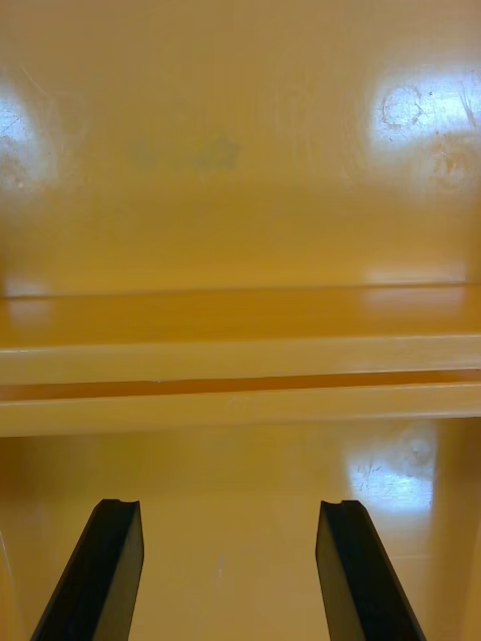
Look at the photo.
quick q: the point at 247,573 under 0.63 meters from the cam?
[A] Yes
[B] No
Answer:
A
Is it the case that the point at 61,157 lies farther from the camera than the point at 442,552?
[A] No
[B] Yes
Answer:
A
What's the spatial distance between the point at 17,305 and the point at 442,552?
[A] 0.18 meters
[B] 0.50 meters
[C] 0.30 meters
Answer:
C
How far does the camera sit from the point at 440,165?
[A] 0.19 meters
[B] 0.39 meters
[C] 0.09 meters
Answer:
A
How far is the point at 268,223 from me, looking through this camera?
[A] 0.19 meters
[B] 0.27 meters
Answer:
A
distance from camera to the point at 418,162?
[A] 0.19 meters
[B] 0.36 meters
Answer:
A
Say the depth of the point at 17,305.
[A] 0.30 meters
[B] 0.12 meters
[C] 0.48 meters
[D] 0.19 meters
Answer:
D
